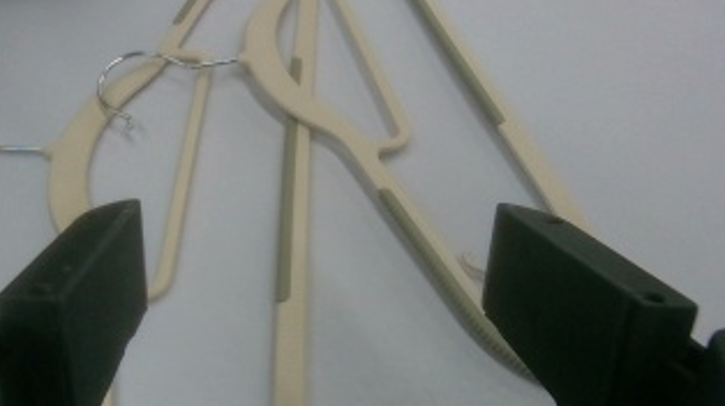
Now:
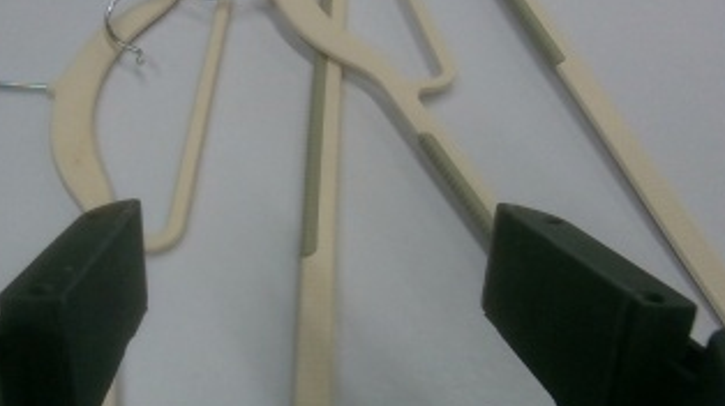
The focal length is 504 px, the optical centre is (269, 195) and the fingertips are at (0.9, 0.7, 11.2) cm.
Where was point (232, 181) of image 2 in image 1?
[214, 235]
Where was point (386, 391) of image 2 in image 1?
out of view
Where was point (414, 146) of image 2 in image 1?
[375, 200]
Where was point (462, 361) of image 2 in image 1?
[420, 392]
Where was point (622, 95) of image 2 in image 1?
[555, 153]
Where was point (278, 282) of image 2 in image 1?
[256, 328]
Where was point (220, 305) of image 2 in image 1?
[205, 349]
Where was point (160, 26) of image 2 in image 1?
[147, 93]
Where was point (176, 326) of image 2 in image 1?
[166, 369]
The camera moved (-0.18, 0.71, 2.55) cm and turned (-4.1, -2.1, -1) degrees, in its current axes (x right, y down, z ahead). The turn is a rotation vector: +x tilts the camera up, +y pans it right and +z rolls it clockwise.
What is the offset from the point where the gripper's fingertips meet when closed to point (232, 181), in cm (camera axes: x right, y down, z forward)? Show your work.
In image 1: (214, 235)
Lens distortion: small
Without the rotation = (214, 235) rotated by (4.1, 2.1, 1) degrees = (232, 198)
Disparity in y = 198 - 181 = 17 px
Pixels from centre = 198 - 195 = 3 px
Depth = (focal length · move down - pixels from centre · move ahead) / disparity = (504 · 0.71 - 3 · 2.55) / 17 = (357.84 - 7.65) / 17 = 350.19 / 17 = 20.6 cm
Right of the camera = (x - centre x) · depth / focal length = (232 - 269) · 20.6 / 504 = -1.5 cm
Down from the camera = (y - centre y) · depth / focal length = (181 - 195) · 20.6 / 504 = -0.6 cm
From the fingertips = (right, down, depth) - fingertips = (-1.5, -0.6, 20.6) - (0.9, 0.7, 11.2) = (-2.4, -1.3, 9.4) cm
Between the fingers? no
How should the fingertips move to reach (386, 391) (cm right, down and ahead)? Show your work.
In image 1: out of view, so can't triangulate
Depth ≈ 16.2 cm
Right of the camera = (x - centre x) · depth / focal length = (386 - 269) · 16.2 / 504 = 3.8 cm
Down from the camera = (y - centre y) · depth / focal length = (391 - 195) · 16.2 / 504 = 6.3 cm
From the fingertips = (right, down, depth) - fingertips = (3.8, 6.3, 16.2) - (0.9, 0.7, 11.2) = (2.9, 5.6, 5.0) cm
Between the fingers? no
